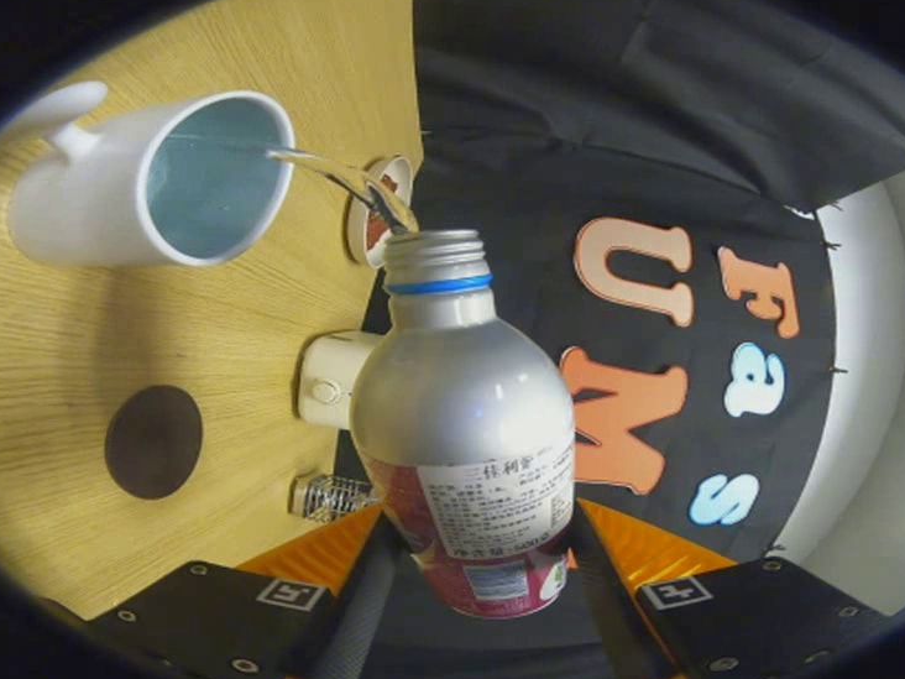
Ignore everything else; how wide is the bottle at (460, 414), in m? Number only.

0.060

